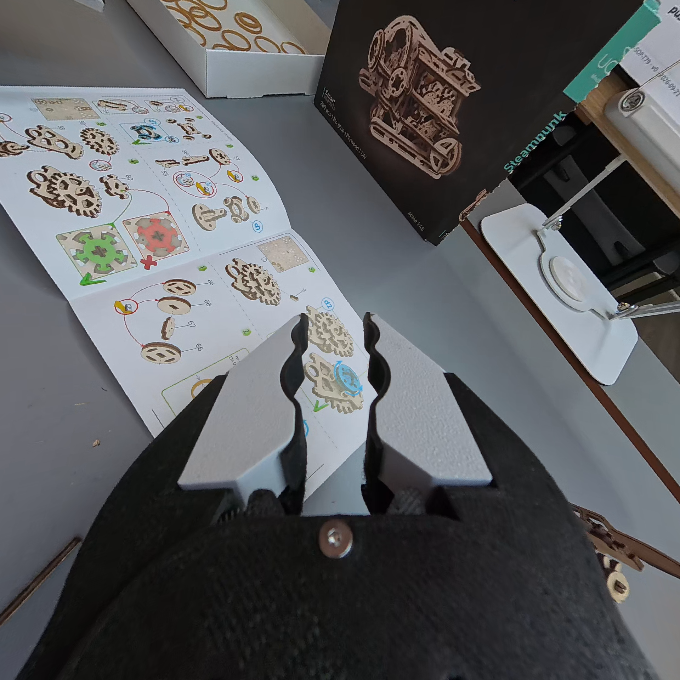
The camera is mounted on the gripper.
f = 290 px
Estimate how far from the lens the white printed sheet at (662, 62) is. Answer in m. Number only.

0.192

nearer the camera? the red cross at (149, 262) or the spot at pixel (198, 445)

spot at pixel (198, 445)

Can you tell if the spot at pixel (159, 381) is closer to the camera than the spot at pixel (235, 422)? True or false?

False.

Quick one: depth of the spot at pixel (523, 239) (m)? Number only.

0.351

